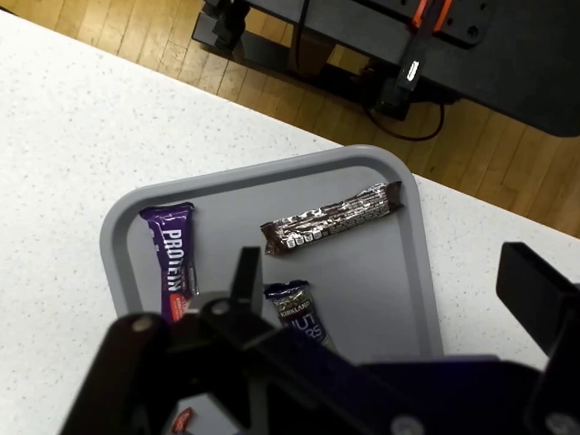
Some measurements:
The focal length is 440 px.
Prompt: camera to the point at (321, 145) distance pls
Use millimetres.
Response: 426

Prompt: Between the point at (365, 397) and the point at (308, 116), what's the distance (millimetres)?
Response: 1226

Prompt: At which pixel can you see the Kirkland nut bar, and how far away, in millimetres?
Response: (300, 310), 428 millimeters

